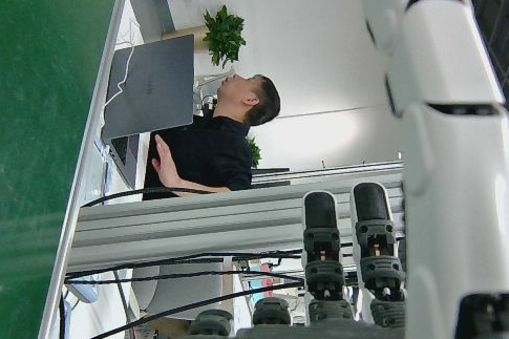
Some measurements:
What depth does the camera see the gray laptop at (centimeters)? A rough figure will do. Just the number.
120
